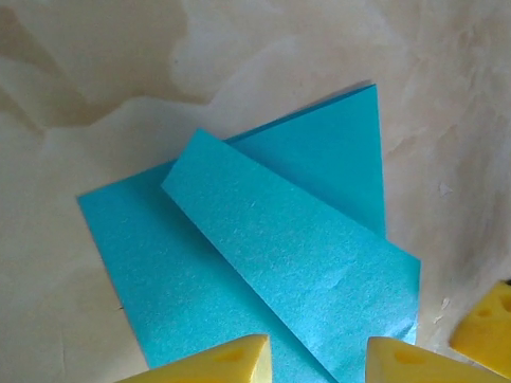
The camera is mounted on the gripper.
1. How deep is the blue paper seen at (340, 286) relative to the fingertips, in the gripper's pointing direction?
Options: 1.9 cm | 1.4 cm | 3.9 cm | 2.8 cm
3.9 cm
